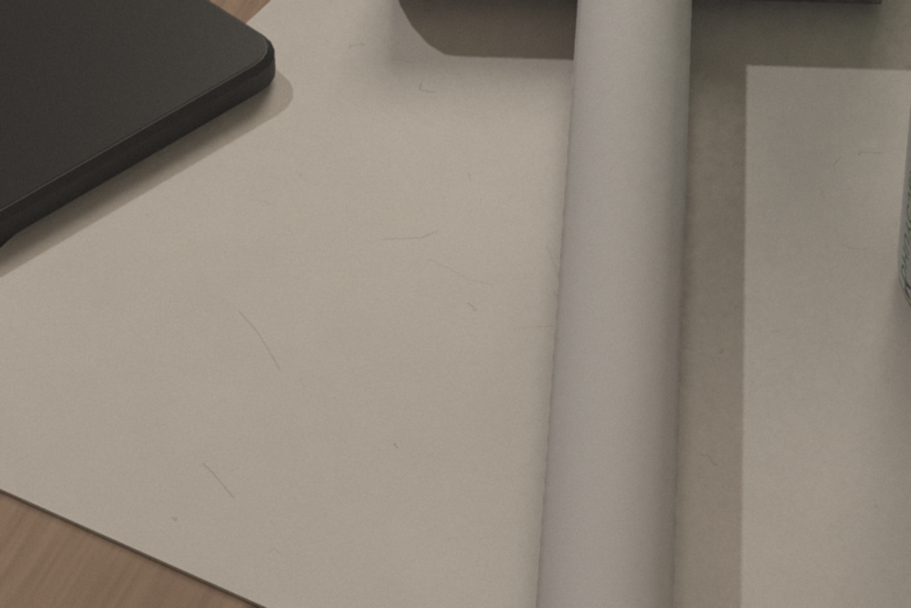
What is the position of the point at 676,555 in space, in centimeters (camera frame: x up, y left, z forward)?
(-4.8, -4.2, 69.3)

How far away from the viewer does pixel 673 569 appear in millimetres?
670

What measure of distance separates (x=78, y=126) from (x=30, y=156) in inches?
0.54

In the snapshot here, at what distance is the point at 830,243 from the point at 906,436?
60 mm

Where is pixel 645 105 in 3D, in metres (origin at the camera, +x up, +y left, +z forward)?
(0.041, -0.039, 0.757)

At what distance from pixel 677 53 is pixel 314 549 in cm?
15.0

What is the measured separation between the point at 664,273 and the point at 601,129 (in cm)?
4.5

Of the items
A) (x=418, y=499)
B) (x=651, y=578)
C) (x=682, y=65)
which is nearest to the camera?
(x=651, y=578)

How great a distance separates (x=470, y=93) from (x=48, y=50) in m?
0.093

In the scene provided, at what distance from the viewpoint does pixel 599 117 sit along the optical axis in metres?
0.756

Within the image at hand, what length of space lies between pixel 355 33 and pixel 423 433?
0.132 m

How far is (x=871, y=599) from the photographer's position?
68.4cm

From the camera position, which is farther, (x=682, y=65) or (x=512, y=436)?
(x=682, y=65)

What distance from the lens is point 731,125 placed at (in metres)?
0.792

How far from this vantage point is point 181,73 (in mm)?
795

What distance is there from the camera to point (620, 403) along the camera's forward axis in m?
0.688

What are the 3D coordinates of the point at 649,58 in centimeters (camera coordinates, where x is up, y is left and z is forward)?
(5.2, -4.1, 76.9)

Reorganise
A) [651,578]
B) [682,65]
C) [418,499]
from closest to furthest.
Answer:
[651,578]
[418,499]
[682,65]

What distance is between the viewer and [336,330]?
74.3cm

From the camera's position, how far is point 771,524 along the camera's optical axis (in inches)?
27.52

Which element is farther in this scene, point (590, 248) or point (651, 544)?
point (590, 248)

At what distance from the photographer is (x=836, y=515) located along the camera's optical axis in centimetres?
70.0

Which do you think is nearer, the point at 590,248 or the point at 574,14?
the point at 590,248
